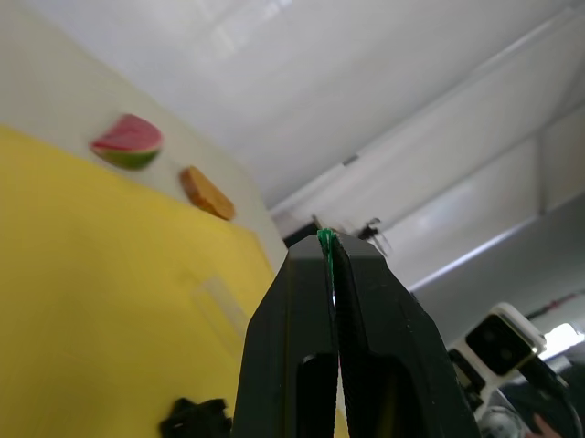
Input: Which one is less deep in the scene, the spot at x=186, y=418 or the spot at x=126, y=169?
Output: The spot at x=186, y=418.
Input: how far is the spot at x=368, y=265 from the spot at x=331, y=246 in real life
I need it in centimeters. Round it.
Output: 2 centimeters.
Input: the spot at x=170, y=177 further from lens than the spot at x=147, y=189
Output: Yes.
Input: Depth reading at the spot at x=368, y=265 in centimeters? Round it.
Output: 7 centimeters.
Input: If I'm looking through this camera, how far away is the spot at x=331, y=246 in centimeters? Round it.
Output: 9 centimeters.
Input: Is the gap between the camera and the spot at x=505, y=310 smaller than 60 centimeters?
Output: Yes.
